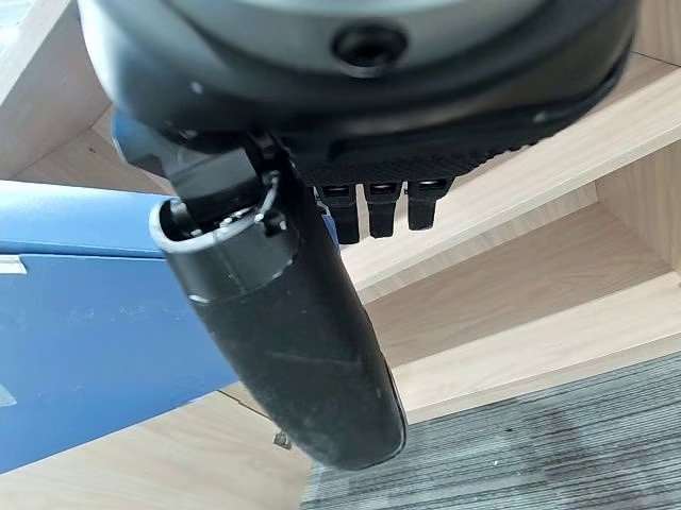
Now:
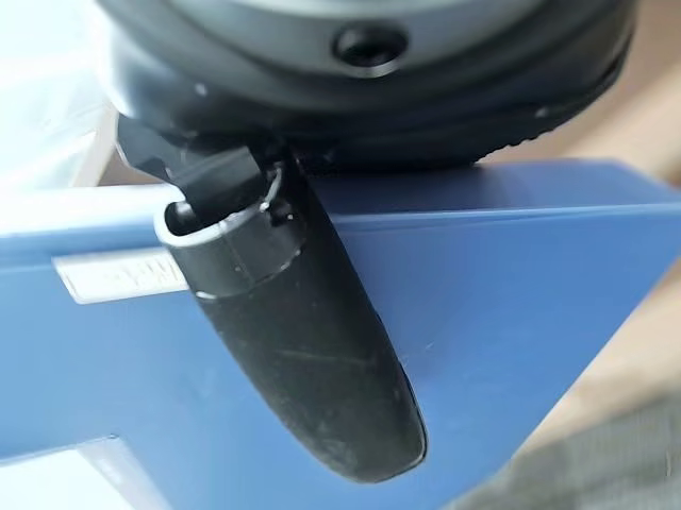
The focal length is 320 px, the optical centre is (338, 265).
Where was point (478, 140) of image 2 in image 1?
on the gripper
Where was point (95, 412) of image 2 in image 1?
out of view
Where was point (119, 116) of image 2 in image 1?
on the gripper
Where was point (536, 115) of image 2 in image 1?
on the gripper
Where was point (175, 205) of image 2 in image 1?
on the gripper
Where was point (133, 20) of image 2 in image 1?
on the gripper
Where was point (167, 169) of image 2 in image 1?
on the gripper
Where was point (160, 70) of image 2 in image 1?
on the gripper
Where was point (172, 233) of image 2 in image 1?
on the gripper
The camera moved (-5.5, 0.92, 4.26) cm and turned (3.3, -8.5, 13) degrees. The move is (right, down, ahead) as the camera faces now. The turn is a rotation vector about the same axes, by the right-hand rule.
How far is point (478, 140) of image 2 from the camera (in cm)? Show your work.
Same point in image 1: it moves with the camera, so can't triangulate
Depth ≈ 6.3 cm
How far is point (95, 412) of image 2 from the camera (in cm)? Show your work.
Same point in image 1: out of view, so can't triangulate
Depth ≈ 10.3 cm
